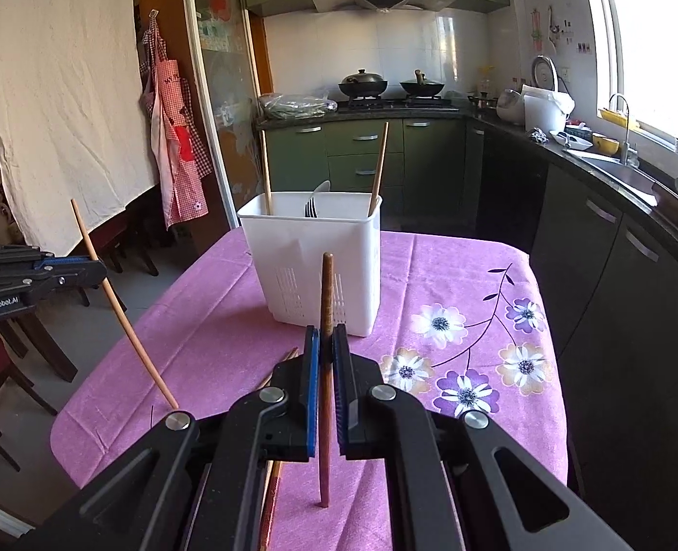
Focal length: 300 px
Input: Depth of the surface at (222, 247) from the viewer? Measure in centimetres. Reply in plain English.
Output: The distance from the camera to the surface at (222, 247) is 56.6 cm.
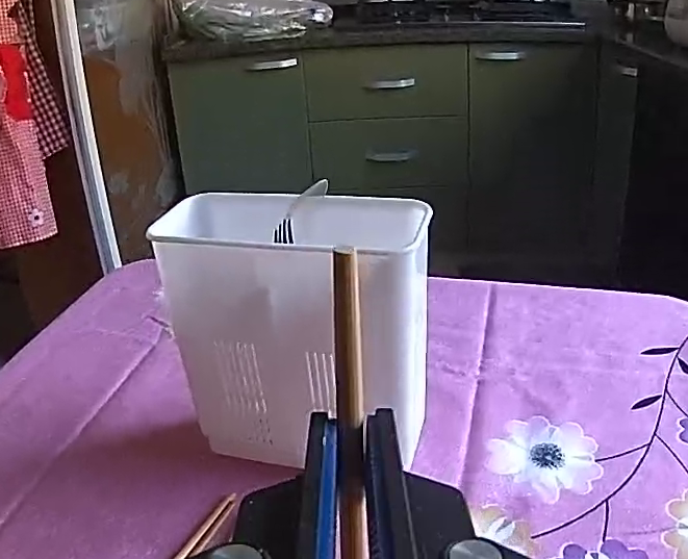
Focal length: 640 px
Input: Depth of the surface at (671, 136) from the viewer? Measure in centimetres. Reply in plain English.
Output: The distance from the camera to the surface at (671, 136) is 131.3 cm.
